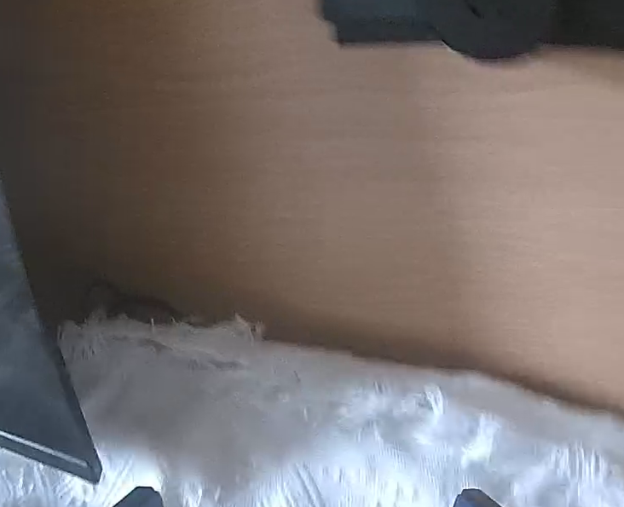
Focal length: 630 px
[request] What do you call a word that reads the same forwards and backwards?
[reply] A word that reads the same in both directions is called a palindrome.
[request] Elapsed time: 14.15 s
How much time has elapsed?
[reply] The elapsed time is 14.15 seconds.
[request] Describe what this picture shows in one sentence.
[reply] A rumpled white cloth with a frayed edge lies against a brown wood-grain surface, with a dark flat panel at the left and a black object at the top.
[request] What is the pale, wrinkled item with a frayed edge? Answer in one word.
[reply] Cloth
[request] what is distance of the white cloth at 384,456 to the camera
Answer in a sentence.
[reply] From the viewpoint of this photo, the white cloth at 384,456 is 35.5 cm away.
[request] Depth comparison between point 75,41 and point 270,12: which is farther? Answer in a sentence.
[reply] Of point 75,41 and point 270,12, the one with the larger depth is point 75,41.
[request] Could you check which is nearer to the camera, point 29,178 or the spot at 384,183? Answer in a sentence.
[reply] Comparing how far point 29,178 and the spot at 384,183 are from the camera, the nearer is the spot at 384,183.
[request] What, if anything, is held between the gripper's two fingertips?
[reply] Nothing
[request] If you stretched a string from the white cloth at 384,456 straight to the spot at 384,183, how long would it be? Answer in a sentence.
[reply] From the white cloth at 384,456 to the spot at 384,183 it is 15.5 cm.
